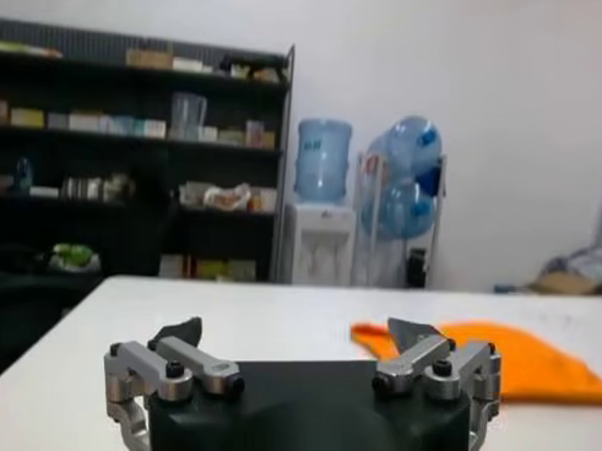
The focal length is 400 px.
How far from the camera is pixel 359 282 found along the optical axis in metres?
2.383

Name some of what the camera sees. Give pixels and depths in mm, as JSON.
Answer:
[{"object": "T-shirt", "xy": [519, 360], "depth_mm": 568}]

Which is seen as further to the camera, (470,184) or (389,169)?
(470,184)

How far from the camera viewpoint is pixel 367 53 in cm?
223.5

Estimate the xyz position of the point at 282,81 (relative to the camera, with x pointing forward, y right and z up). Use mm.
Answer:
(1930, -92, 688)

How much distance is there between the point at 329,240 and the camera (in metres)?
1.946

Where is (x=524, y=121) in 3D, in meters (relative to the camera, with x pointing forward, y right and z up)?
(2.480, 1.325, 0.616)

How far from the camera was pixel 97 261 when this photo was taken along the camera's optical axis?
1.827 m

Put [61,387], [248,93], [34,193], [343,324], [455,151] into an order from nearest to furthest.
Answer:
[61,387]
[343,324]
[34,193]
[248,93]
[455,151]

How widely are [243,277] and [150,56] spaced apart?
3.841 feet

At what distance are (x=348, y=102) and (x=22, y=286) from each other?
1794 mm

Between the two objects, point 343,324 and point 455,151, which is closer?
point 343,324

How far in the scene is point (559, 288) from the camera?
2366 millimetres

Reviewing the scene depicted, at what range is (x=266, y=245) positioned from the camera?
2.163 meters

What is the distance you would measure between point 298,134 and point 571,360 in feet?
6.053

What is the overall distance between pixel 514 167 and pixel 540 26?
0.810 meters

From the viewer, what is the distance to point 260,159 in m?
2.161

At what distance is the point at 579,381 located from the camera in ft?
1.689
